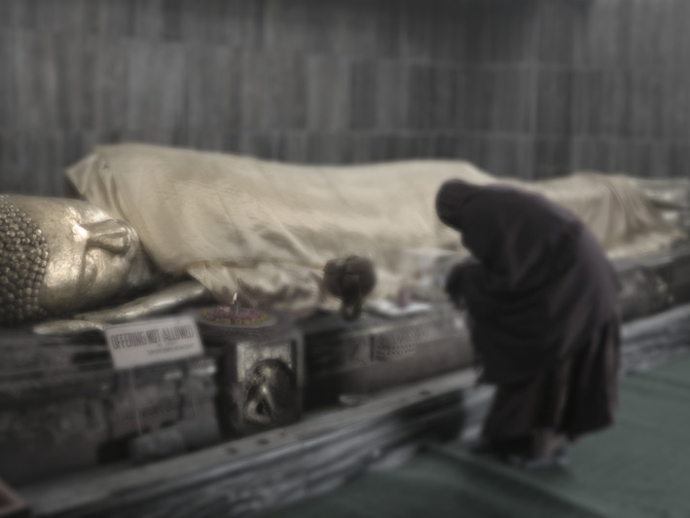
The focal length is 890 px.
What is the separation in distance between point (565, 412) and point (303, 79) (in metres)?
4.11

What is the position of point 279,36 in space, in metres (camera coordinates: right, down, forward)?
(-0.45, -1.52, 6.09)

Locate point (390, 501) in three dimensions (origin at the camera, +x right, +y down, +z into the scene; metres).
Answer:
(0.12, 0.64, 2.37)

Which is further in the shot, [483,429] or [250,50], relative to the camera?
[250,50]

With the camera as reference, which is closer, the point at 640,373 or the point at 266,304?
the point at 266,304

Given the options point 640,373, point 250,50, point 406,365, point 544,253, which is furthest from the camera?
point 250,50

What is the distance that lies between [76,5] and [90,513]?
3816mm

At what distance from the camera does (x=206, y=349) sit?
8.17ft

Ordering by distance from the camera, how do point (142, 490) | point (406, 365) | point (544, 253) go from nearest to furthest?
point (142, 490) → point (544, 253) → point (406, 365)

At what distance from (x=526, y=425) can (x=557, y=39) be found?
5.17 metres

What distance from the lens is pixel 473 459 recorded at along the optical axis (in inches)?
104

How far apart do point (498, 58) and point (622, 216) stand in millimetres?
3086

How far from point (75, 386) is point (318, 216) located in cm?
149

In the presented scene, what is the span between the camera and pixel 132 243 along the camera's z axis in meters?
2.79

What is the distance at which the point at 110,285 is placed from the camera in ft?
8.96

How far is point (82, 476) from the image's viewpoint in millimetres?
2209

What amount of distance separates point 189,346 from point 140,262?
0.63m

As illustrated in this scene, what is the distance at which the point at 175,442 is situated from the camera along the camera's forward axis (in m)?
2.34

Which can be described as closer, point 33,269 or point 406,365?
point 33,269

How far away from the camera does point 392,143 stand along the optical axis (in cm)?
697

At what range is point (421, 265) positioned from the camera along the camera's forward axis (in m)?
3.55

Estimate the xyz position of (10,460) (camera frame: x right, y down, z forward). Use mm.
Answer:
(-804, 483, 2130)

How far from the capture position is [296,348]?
262 cm
